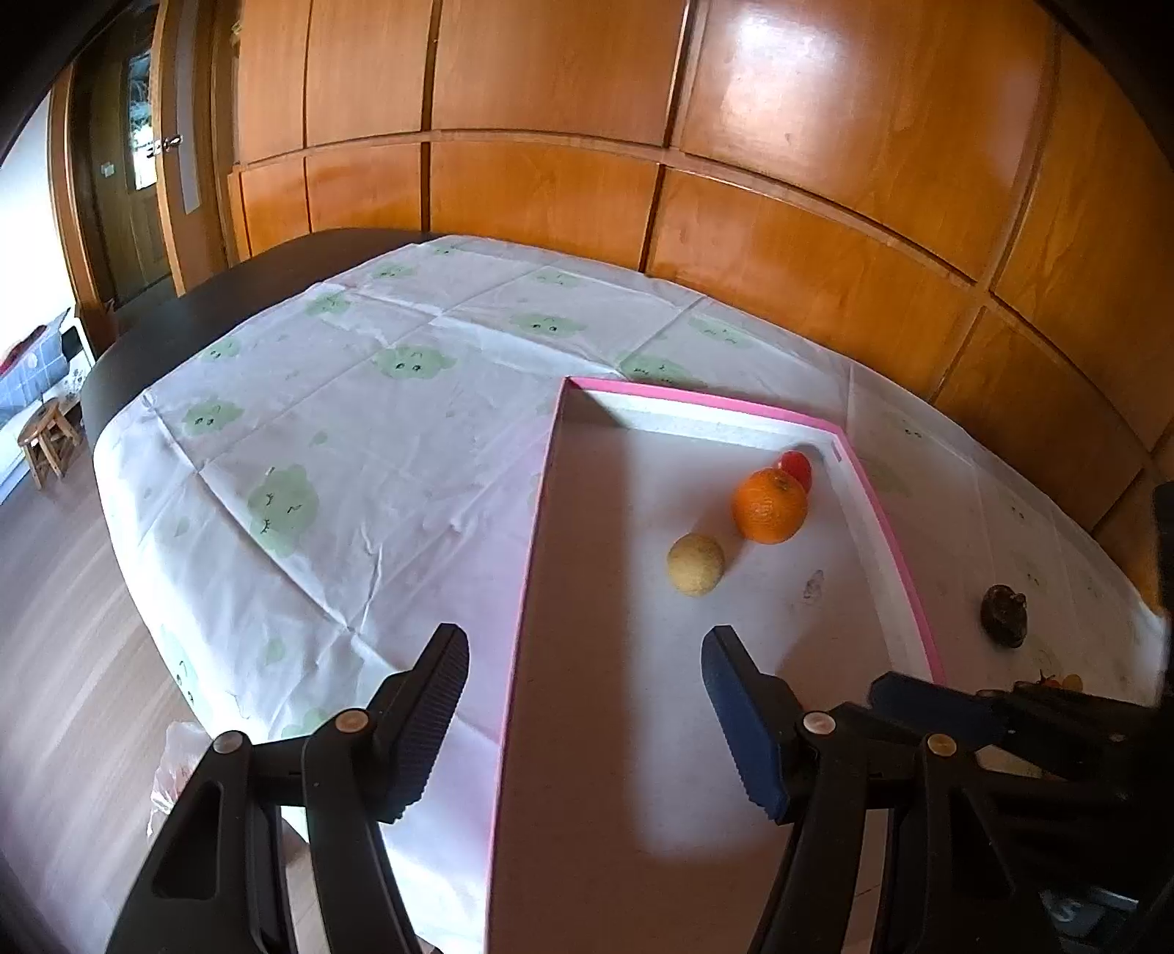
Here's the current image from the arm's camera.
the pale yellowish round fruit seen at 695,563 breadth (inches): 1
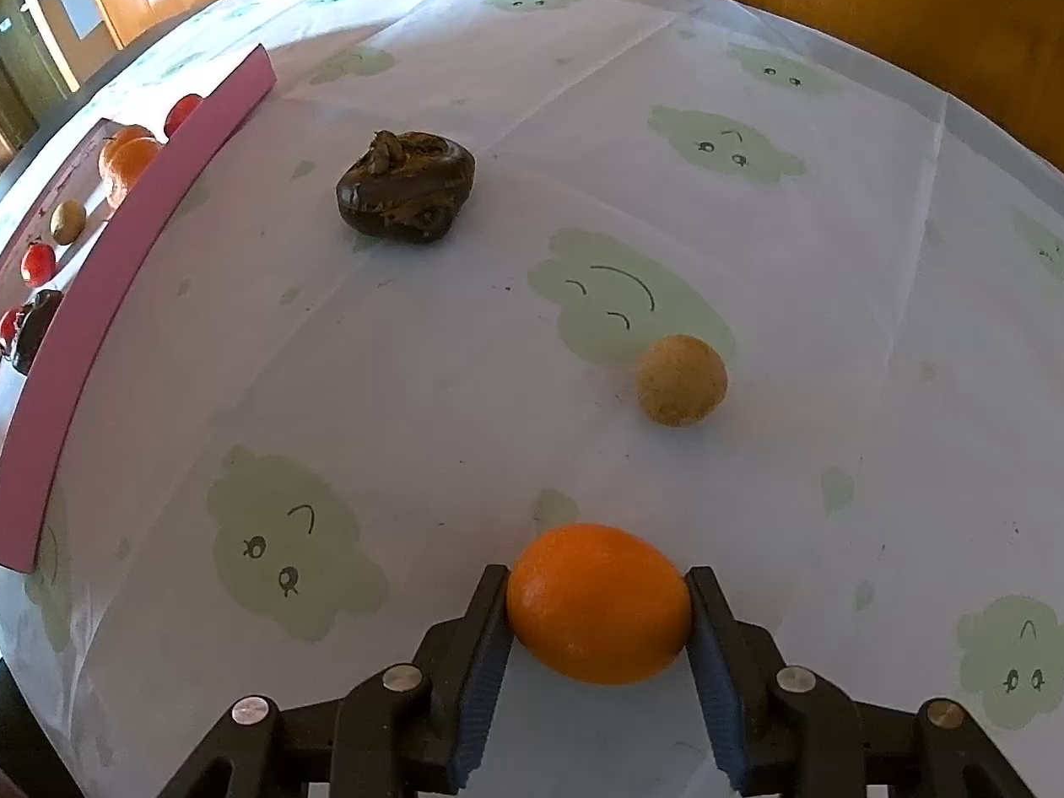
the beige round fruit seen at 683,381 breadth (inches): 1
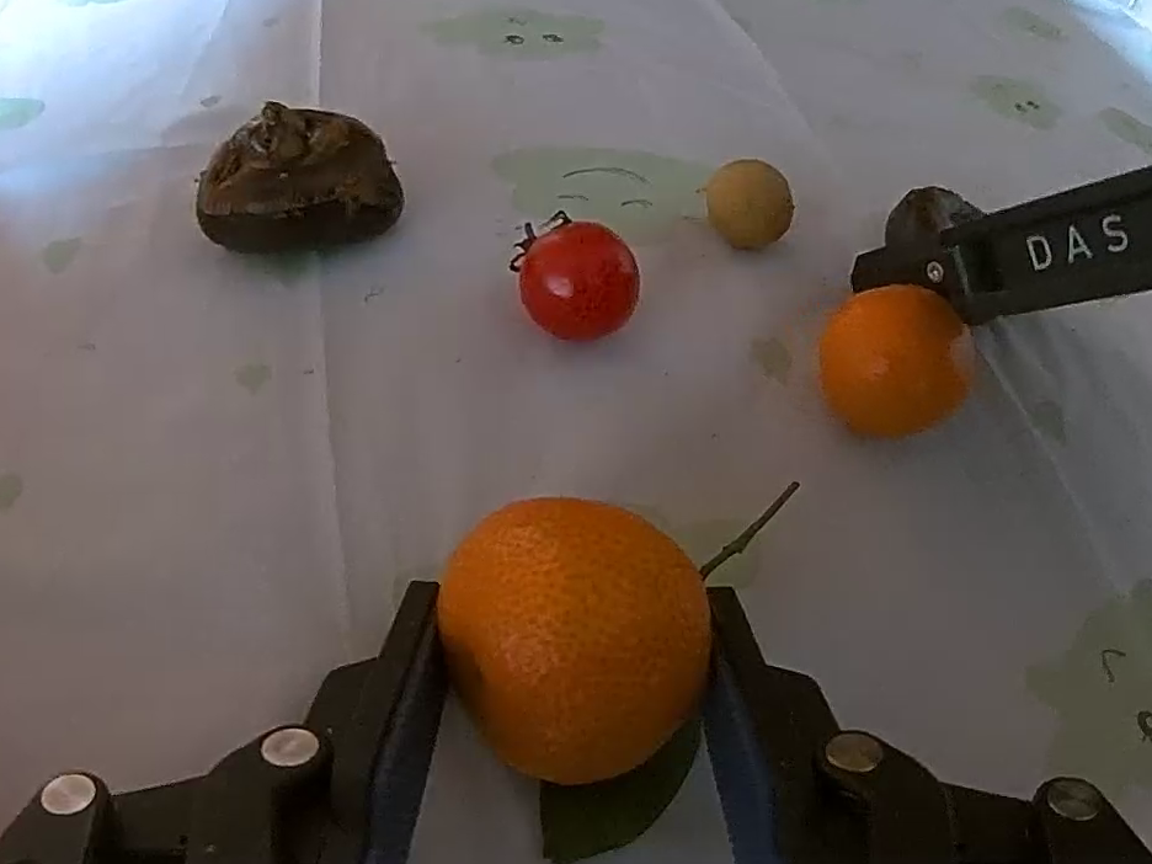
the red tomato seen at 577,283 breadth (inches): 1
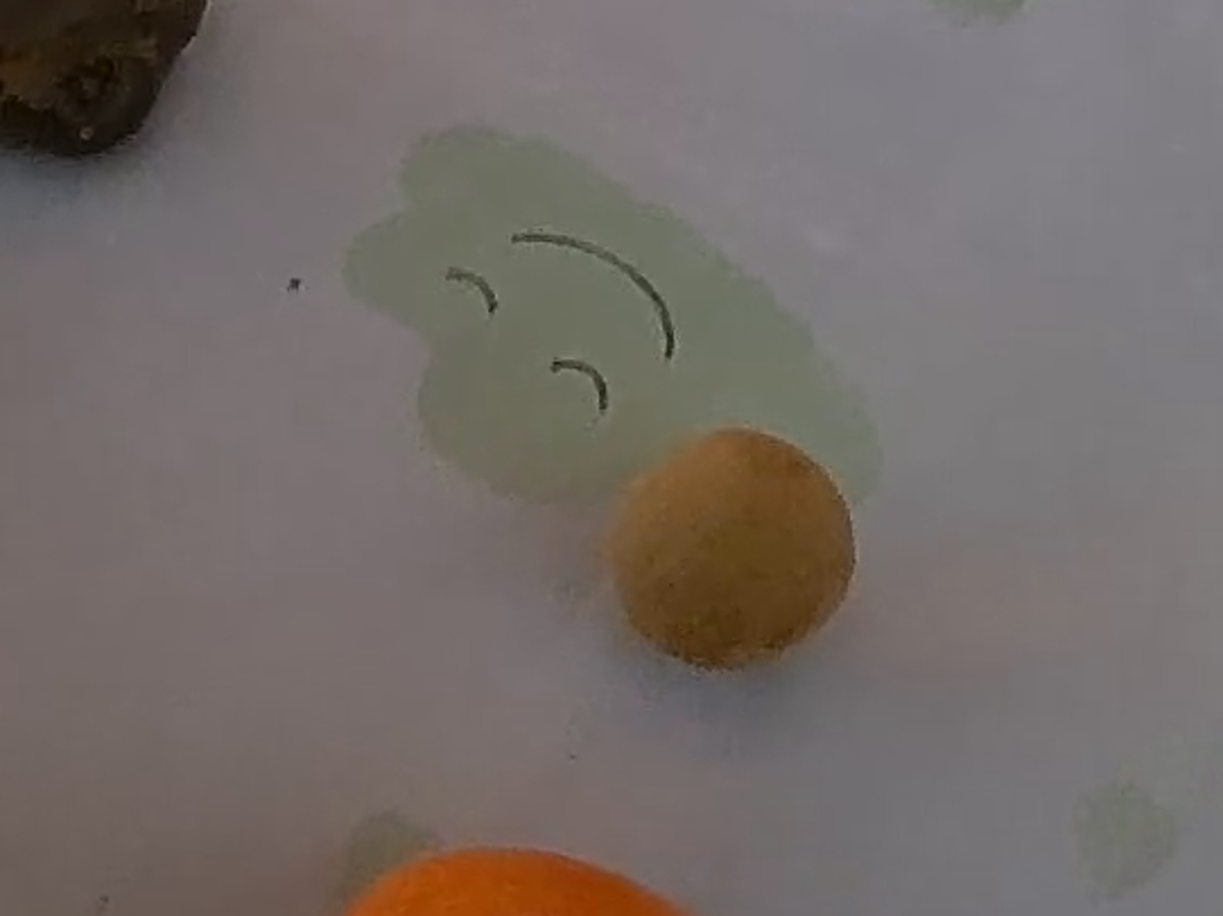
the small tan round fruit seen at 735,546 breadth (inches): 1
